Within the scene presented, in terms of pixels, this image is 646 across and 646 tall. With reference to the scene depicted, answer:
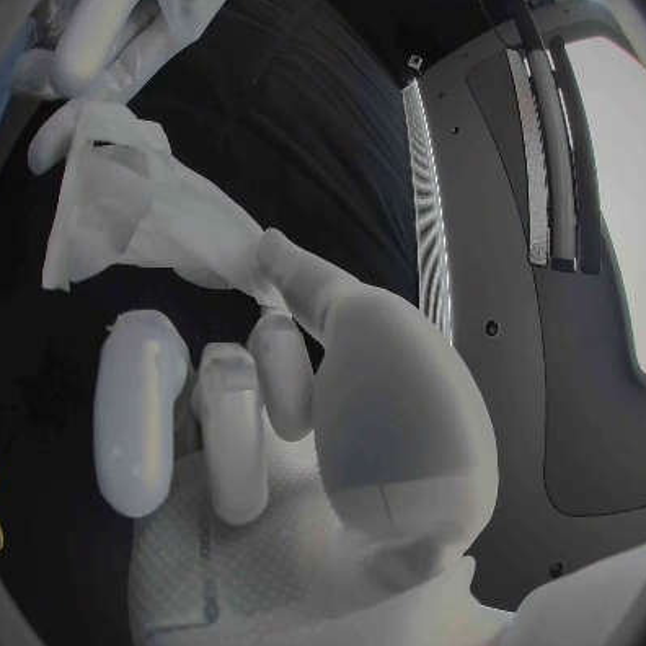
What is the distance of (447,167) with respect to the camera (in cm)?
145.3

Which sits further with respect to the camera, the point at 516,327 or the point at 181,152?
the point at 516,327

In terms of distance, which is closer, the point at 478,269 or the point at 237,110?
the point at 237,110

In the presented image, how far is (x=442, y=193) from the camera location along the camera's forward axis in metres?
1.47

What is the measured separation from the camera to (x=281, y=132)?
0.76 m

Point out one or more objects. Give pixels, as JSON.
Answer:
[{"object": "mask", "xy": [146, 209]}]

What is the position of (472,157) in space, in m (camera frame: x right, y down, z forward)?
(1.165, -1.028, 1.295)

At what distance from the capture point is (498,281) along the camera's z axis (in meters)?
1.09

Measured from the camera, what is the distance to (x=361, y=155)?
1.15 meters

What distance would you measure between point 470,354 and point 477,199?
88.3 centimetres

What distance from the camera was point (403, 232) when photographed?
4.602ft

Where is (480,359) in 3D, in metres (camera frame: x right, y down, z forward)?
(0.939, 0.175, 1.111)

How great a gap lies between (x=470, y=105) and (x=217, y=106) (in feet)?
6.77

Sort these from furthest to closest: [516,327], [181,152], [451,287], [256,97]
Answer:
[451,287]
[516,327]
[256,97]
[181,152]

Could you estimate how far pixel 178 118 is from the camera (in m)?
0.48

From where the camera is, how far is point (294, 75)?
835mm

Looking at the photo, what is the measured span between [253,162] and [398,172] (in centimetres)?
124.2

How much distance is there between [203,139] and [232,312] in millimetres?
467
